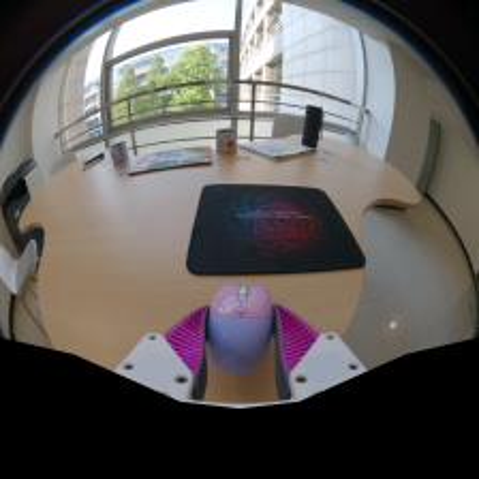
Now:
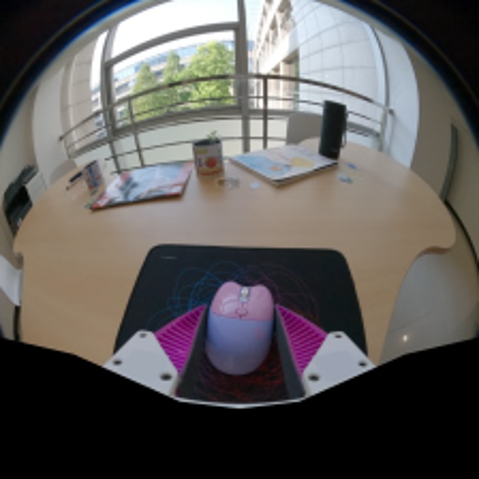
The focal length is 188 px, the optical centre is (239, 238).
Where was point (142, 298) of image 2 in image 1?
[207, 208]
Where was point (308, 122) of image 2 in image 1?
[292, 123]
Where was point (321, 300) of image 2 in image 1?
[315, 206]
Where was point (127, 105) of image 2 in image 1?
[126, 104]
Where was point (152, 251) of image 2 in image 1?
[205, 188]
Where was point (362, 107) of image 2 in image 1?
[340, 109]
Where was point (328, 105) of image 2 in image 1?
[309, 109]
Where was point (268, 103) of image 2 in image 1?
[255, 106]
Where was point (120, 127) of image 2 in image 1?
[116, 125]
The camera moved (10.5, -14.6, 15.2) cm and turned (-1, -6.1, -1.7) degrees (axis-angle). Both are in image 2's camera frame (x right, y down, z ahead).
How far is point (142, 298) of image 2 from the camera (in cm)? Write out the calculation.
Match in image 1: (207, 208)
Lens distortion: too large to triangulate
Estimated depth ~ 21.3 cm
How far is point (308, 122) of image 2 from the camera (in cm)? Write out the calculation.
Match in image 1: (292, 123)
Lens distortion: too large to triangulate
Estimated depth ~ 107.4 cm
